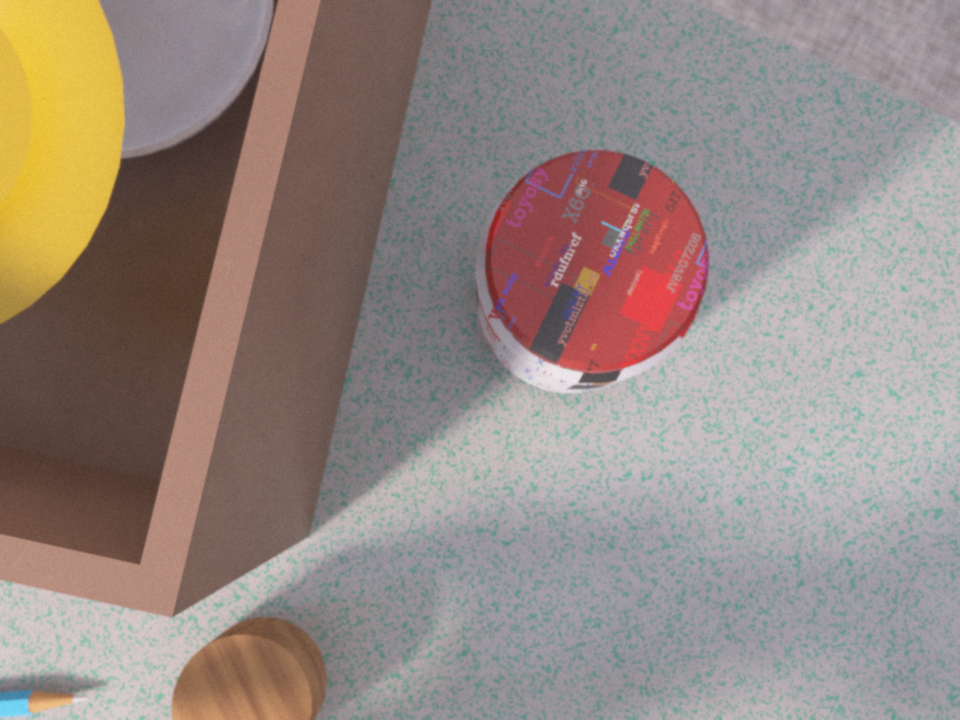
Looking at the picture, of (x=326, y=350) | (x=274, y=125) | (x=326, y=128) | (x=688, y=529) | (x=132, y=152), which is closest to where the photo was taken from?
(x=274, y=125)

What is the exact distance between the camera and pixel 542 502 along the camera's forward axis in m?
0.381

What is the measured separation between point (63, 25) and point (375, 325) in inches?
6.78

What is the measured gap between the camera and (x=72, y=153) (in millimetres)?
263

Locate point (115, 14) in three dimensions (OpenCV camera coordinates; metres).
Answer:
(-0.165, -0.156, 0.393)

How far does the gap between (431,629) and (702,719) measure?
122mm

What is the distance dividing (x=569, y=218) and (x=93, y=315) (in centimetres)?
22.2

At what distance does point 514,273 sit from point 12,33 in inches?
6.77

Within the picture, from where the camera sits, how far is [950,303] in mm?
388

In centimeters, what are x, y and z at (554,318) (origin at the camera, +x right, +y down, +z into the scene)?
(2.5, -1.4, 29.3)

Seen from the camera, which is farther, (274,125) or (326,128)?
(326,128)

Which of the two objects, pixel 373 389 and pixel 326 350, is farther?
pixel 373 389

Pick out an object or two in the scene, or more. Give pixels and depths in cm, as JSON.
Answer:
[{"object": "jar", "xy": [589, 271], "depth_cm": 29.4}]

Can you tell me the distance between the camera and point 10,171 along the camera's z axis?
0.886 feet

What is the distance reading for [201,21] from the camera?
0.392 m

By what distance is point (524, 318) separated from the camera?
0.960ft

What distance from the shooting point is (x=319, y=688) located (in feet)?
1.171

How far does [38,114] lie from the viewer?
267 mm
